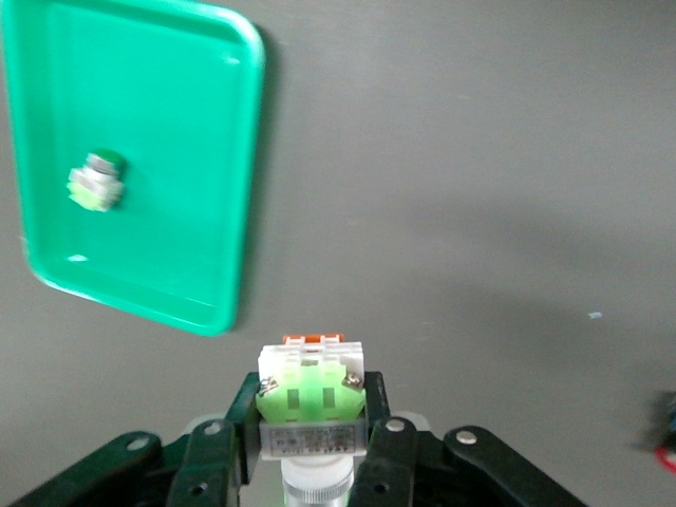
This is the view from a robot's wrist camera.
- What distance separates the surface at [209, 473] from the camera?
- ~9.1 centimetres
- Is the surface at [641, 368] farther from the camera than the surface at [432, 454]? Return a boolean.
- True
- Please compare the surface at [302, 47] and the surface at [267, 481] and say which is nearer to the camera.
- The surface at [302, 47]
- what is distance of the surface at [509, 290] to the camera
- ~39.9 centimetres
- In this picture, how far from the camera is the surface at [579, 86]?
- ~32.9 centimetres
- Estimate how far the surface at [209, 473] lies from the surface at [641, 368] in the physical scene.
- ~44.8 centimetres
